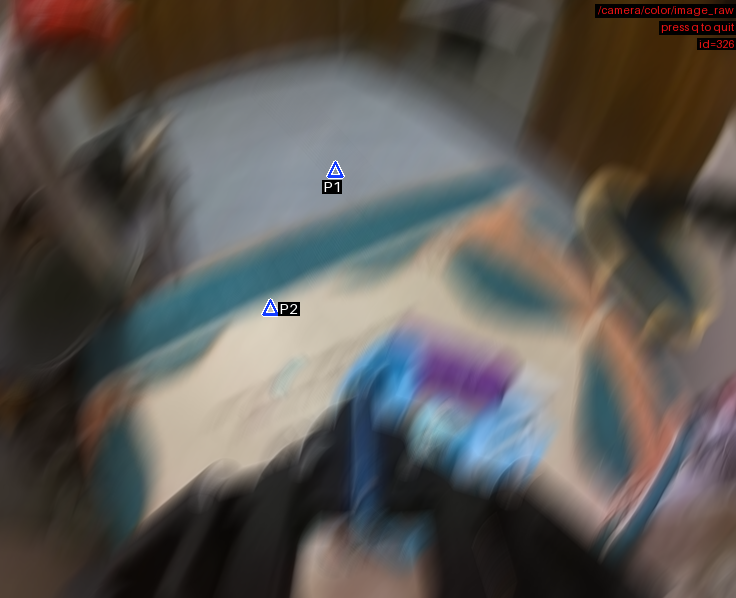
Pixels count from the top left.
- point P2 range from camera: 9.9in
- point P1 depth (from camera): 29.0in
